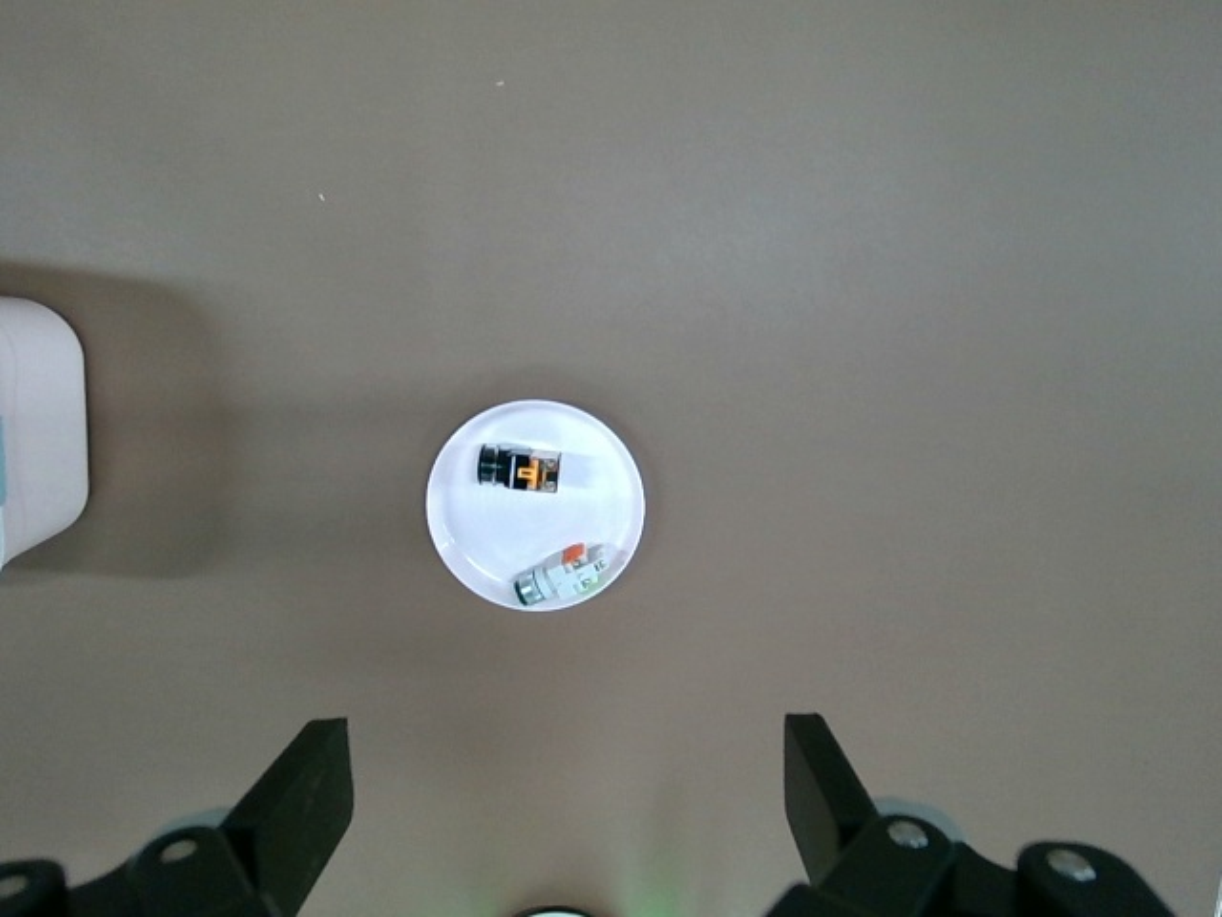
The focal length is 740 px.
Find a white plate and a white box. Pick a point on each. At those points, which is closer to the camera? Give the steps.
White plate: pixel (489, 530), depth ≈ 64.5 cm
White box: pixel (44, 440), depth ≈ 55.0 cm
Comparison: 55.0 < 64.5
Closer: white box
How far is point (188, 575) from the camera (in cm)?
64.9
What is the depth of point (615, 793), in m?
0.703
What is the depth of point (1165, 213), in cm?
60.5
